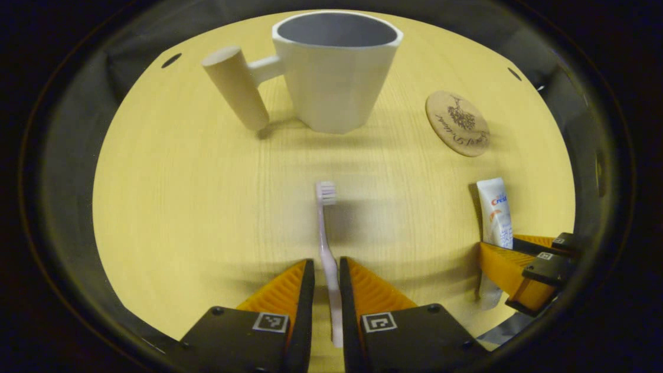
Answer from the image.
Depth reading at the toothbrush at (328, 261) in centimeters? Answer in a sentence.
The distance between the lens and the toothbrush at (328, 261) is 14.2 centimetres.

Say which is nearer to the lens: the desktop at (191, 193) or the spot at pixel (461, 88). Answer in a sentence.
Comparing the desktop at (191, 193) with the spot at pixel (461, 88), the nearer to the camera is the desktop at (191, 193).

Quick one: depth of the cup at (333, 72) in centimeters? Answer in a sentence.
The distance from the camera to the cup at (333, 72) is 8.4 centimetres.

